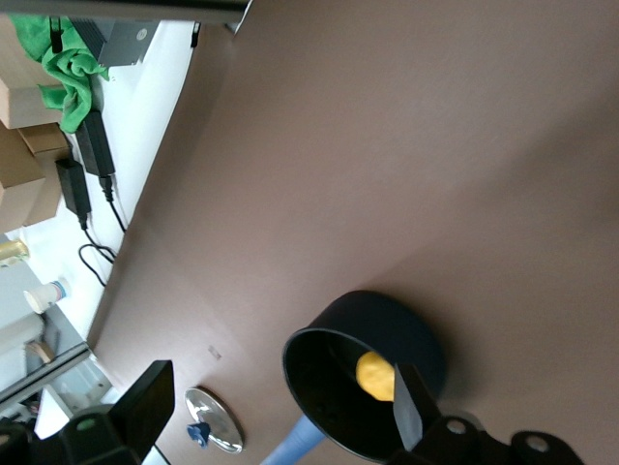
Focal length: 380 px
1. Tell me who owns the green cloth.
Can't tell from the photo.
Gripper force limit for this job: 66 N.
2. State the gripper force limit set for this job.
The gripper force limit is 66 N.
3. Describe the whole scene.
A dark pot with a blue handle lies on a brown surface with a yellow object inside it, and a round lid with a blue knob rests nearby. Black gripper parts reach in from the bottom edge. On the left, a white surface holds cardboard boxes, a green cloth and black power adapters with cables.
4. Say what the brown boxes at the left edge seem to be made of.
They seem to be made of cardboard.
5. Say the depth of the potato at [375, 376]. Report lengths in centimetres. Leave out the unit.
41.7
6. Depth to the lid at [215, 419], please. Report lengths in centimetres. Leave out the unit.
80.0
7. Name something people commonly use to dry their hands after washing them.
A towel.
